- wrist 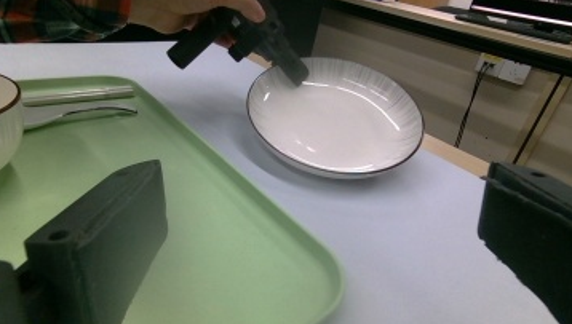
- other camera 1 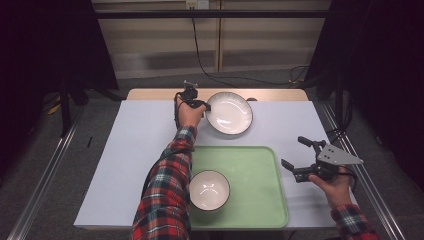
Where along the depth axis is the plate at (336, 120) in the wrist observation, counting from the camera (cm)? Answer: 37.1
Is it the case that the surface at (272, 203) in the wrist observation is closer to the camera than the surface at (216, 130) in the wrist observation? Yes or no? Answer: Yes
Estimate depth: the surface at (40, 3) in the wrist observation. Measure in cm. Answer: 25.5
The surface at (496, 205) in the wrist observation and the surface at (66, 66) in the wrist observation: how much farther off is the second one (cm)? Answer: 36.4
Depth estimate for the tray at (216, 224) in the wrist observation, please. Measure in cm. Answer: 23.9
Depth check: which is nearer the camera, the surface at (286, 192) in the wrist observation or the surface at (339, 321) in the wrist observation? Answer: surface at (339, 321) in the wrist observation
